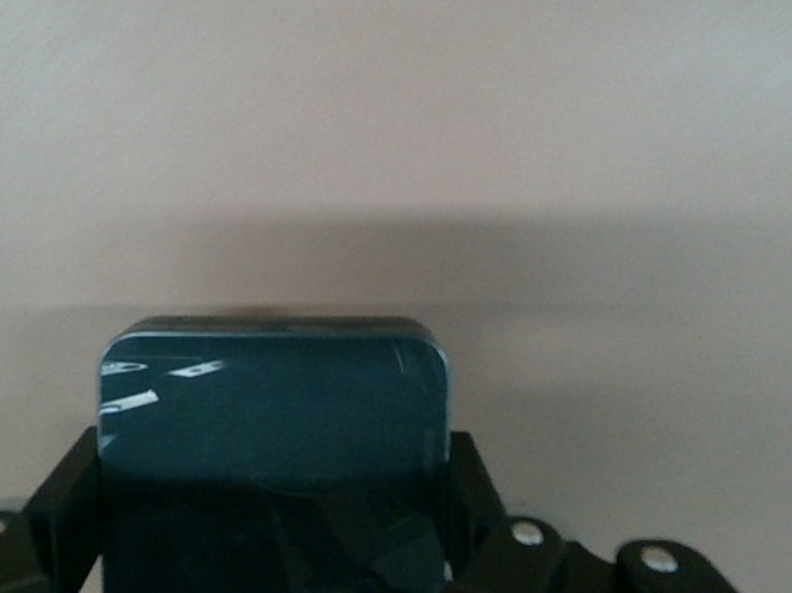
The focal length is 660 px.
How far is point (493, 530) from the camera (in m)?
0.112
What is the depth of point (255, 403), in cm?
13.4
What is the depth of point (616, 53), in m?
0.192
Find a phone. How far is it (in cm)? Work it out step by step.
Position in the image: (276, 447)
Edge pixels: (101, 469), (446, 469)
Size in the image = 446 - 101 = 345 px
Physical size: about 7.2 cm
Depth = focal length * physical size / size in the image = 660 * 7.2 / 345 = 13.8 cm
